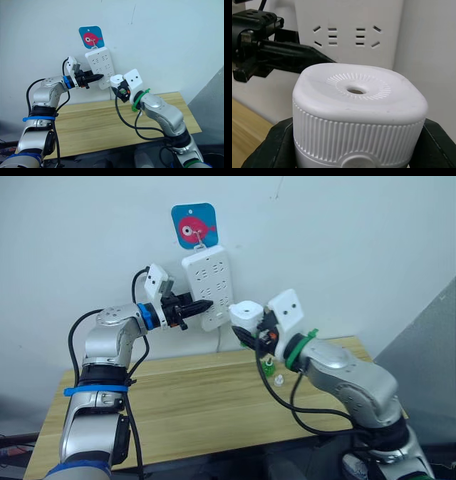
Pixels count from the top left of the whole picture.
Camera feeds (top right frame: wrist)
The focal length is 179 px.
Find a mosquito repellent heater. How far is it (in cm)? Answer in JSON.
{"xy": [359, 129], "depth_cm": 6.2}
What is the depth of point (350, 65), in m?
0.11
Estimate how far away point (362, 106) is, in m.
0.06
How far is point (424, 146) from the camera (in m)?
0.07
